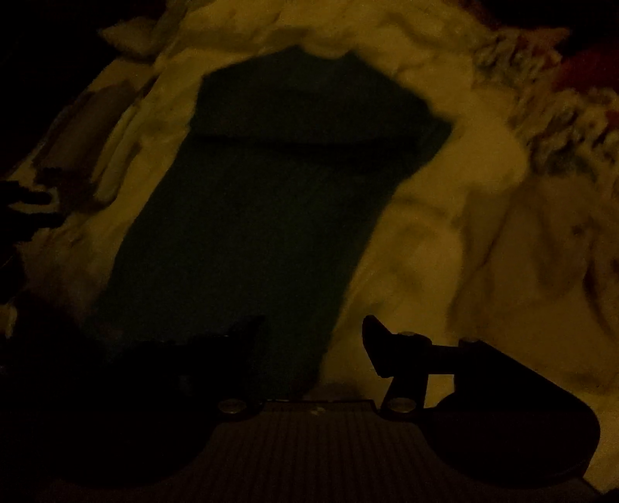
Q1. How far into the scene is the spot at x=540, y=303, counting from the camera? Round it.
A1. 19 cm.

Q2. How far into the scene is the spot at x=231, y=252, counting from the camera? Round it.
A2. 29 cm.

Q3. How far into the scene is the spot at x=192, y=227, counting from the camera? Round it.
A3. 32 cm.

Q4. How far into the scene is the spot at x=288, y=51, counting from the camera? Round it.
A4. 36 cm.

